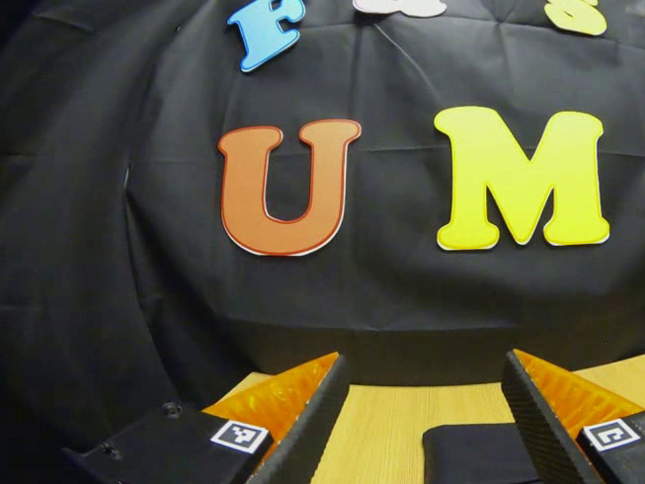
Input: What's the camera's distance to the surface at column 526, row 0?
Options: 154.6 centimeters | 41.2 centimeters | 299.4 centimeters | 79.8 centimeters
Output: 41.2 centimeters
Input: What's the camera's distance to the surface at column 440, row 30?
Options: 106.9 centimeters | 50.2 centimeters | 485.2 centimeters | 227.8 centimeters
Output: 50.2 centimeters
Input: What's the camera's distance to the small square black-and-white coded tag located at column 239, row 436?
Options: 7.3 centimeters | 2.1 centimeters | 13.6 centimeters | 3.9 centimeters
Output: 7.3 centimeters
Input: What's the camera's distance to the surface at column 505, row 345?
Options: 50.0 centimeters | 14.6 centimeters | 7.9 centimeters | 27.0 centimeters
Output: 50.0 centimeters
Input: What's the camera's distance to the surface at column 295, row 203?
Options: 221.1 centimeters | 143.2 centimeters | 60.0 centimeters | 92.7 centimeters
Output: 60.0 centimeters
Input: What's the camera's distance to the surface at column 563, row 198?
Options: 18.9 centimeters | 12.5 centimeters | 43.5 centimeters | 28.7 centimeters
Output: 43.5 centimeters
